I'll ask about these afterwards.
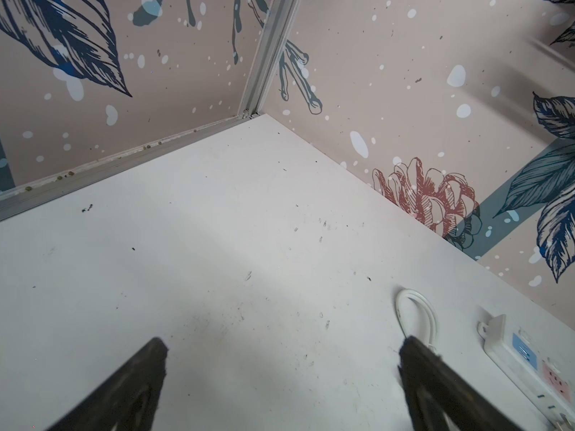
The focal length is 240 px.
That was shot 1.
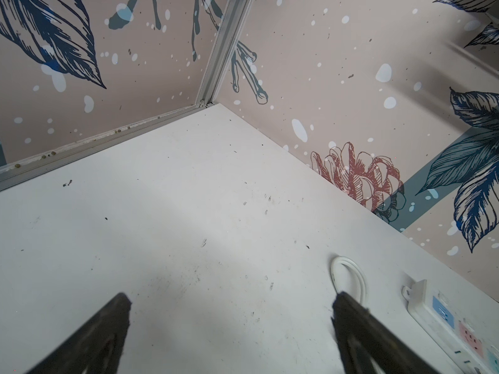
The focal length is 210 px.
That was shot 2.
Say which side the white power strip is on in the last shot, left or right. right
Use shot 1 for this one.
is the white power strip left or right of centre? right
